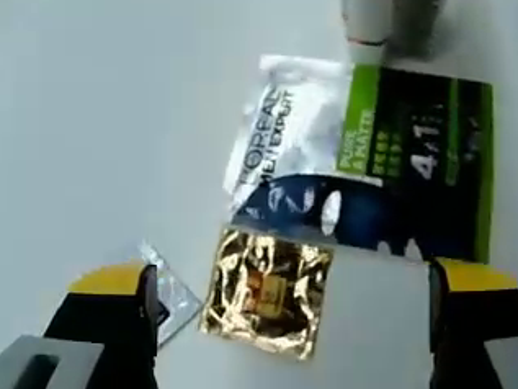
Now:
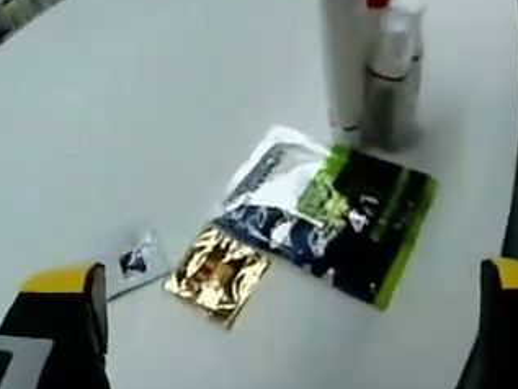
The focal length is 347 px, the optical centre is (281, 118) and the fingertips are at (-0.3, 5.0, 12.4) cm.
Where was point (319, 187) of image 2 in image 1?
[359, 129]
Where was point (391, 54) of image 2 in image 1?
out of view
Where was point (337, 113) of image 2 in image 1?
[362, 23]
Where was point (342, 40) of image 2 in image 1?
out of view
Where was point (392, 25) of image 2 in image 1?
out of view
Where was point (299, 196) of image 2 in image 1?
[337, 150]
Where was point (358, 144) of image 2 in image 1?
[385, 59]
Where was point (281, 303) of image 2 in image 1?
[365, 303]
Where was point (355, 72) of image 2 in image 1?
out of view
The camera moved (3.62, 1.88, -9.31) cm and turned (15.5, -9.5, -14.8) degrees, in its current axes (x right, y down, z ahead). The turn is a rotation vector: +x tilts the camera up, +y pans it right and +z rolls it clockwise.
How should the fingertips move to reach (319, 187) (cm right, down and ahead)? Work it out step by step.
In image 1: (359, 129)
Lens distortion: small
Without the rotation = (359, 129) rotated by (-15.5, 9.5, 14.8) degrees = (409, 259)
Shift in x = 409 - 319 = 90 px
Pixels from centre = 409 - 281 = 128 px
Depth = (focal length × move right - pixels from centre × move ahead) / shift = (347 × 3.62 - 128 × (-9.31)) / 90 = (1256.14 - (-1191.68)) / 90 = 2447.82 / 90 = 27.2 cm
Right of the camera = (x - centre x) × depth / focal length = (319 - 281) × 27.2 / 347 = 3.0 cm
Down from the camera = (y - centre y) × depth / focal length = (187 - 118) × 27.2 / 347 = 5.4 cm
Offset = (right, down, depth) - fingertips = (3.0, 5.4, 27.2) - (-0.3, 5.0, 12.4) = (3.3, 0.4, 14.8) cm
Is that point where the fingertips would close? no
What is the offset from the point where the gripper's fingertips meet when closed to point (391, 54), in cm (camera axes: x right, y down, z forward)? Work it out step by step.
In image 1: out of view, so can't triangulate
Depth by eye ≈ 23.0 cm
Right of the camera ≈ 7.6 cm
Down from the camera ≈ -4.4 cm
Offset = (right, down, depth) - fingertips = (7.6, -4.4, 23.0) - (-0.3, 5.0, 12.4) = (7.9, -9.4, 10.6) cm
Is that point where the fingertips would close? no
